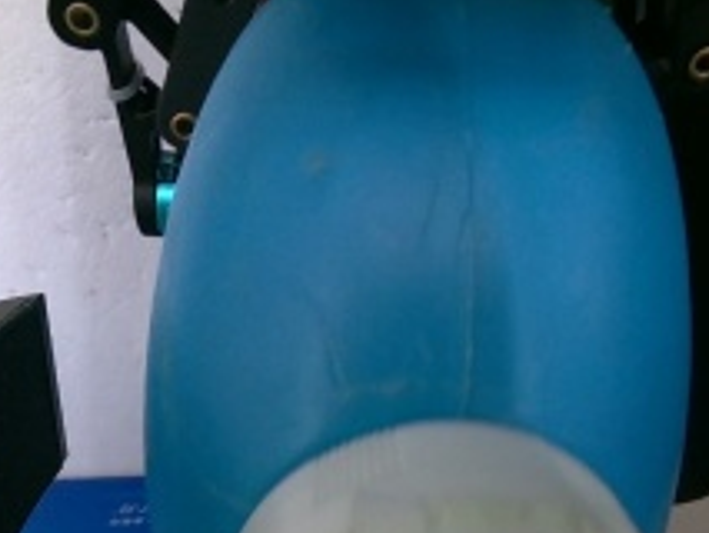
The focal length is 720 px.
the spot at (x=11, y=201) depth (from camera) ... 281 mm
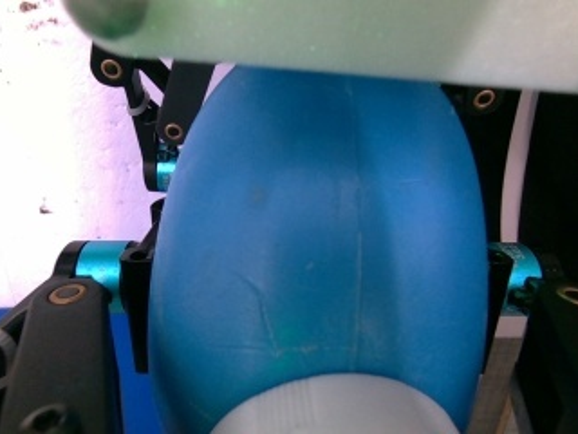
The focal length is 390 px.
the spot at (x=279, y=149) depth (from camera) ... 61 mm
